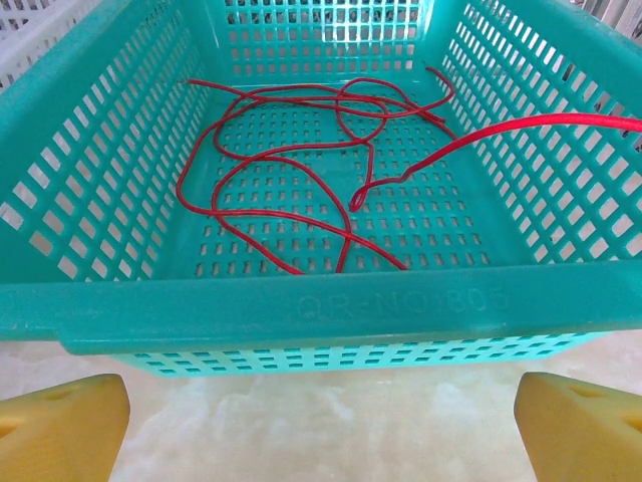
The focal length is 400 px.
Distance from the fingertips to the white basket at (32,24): 9.2 in.
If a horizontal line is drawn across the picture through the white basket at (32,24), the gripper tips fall below it.
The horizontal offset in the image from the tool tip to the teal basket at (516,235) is 4.2 in right.
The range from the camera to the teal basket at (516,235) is 8.5 in.
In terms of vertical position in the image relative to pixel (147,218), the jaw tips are further down.
